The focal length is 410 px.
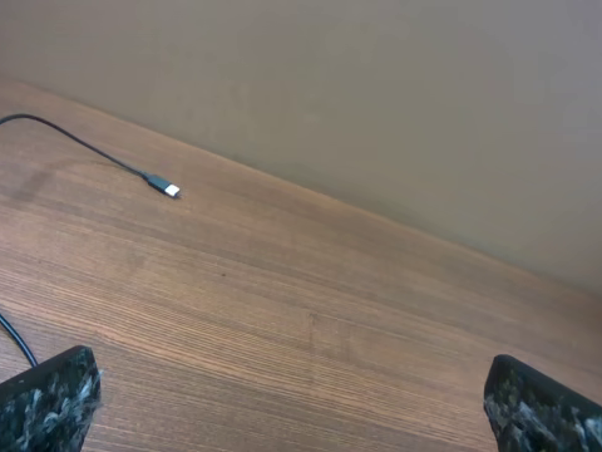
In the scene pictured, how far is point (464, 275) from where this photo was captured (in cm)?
59.0

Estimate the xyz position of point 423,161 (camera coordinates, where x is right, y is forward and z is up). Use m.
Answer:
(0.187, 0.624, 0.099)

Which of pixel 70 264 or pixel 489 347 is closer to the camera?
pixel 70 264

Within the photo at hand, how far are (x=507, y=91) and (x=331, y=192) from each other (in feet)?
0.95

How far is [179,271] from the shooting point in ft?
1.21

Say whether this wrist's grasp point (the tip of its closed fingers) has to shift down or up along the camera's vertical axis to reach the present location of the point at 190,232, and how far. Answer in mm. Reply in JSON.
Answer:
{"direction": "up", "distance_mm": 27}

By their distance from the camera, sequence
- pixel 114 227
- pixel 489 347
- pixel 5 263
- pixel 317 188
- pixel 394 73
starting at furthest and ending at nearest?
pixel 317 188
pixel 394 73
pixel 489 347
pixel 114 227
pixel 5 263

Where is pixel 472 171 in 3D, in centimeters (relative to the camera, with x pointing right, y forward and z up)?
(26.5, 63.0, 8.4)

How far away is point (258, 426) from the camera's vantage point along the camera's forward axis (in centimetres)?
27.3

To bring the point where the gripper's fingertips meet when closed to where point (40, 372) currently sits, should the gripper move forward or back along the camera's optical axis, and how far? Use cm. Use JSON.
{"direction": "back", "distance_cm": 2.0}

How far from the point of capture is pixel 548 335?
0.54m

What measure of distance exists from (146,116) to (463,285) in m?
0.52

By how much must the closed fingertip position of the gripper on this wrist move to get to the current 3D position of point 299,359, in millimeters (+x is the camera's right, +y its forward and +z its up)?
(0, 241, -76)

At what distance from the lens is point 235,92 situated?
22.86 inches

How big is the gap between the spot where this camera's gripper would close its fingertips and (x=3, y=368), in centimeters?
23.3

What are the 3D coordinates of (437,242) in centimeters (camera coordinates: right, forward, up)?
(21.8, 65.3, -2.7)

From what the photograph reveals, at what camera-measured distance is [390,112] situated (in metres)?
0.59

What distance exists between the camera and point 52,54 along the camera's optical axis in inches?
22.00

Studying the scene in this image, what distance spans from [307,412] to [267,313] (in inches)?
3.85

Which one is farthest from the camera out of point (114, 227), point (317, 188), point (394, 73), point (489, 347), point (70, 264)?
point (317, 188)

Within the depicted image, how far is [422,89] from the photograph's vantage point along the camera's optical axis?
1.876 ft

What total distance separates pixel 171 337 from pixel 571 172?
630 mm

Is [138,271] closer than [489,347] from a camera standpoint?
Yes

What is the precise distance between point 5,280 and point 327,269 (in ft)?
0.99

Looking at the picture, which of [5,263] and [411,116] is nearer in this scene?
[5,263]

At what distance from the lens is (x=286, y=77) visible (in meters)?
0.57

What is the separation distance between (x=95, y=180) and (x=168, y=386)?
0.26 m
